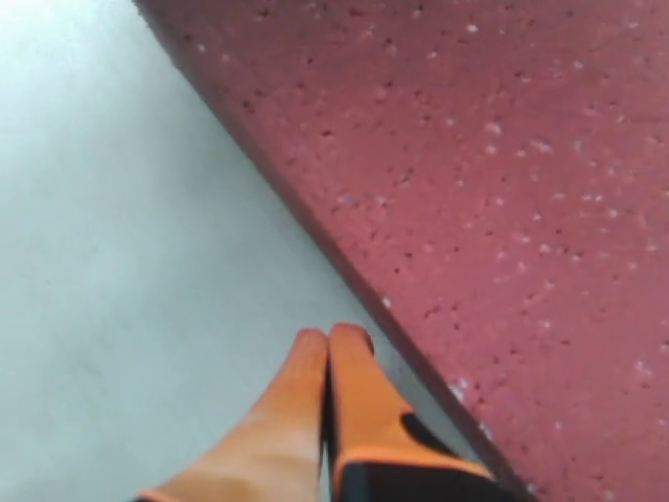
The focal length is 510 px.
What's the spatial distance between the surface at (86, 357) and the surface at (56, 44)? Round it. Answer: 0.10 meters.
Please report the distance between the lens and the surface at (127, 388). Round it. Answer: 0.15 meters.
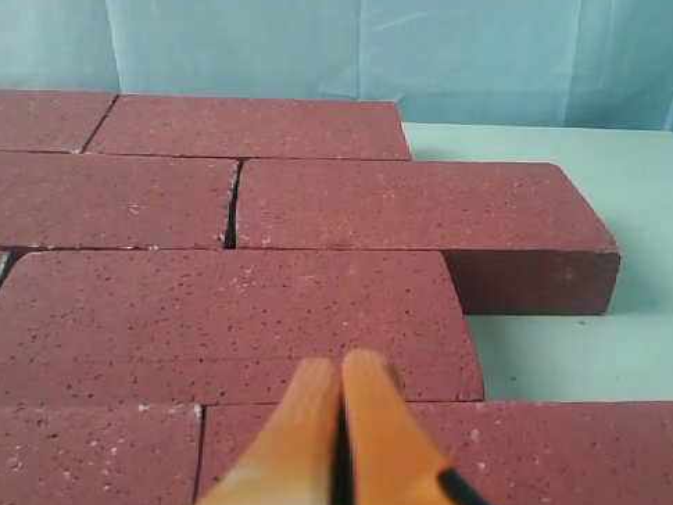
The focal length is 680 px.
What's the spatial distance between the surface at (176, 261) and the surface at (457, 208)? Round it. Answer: 0.18 meters.
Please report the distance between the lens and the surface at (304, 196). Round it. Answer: 0.45 meters.
